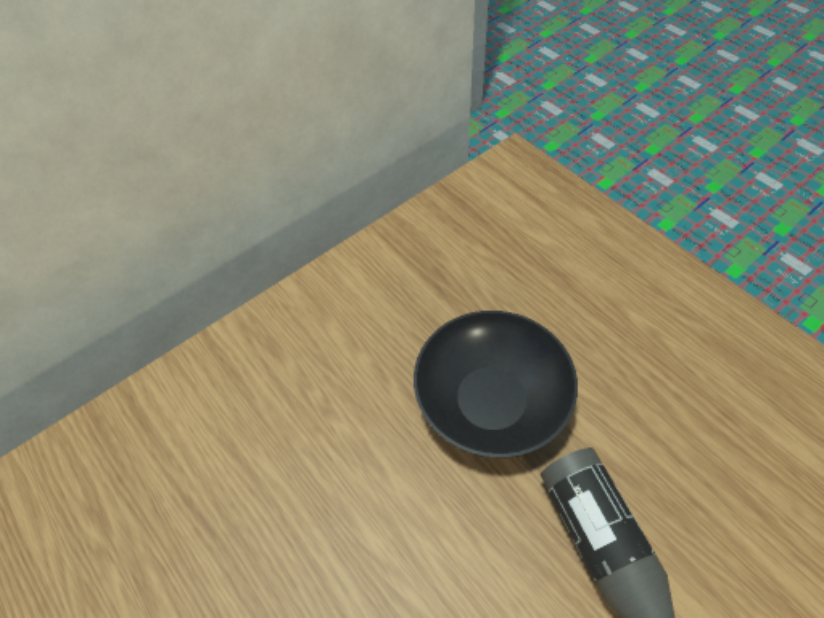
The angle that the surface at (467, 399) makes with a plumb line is 89 deg.
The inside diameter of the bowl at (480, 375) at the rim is 5.4 in.
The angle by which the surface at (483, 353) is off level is 34 deg.
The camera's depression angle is 56 deg.
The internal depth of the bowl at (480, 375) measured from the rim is 1.5 in.
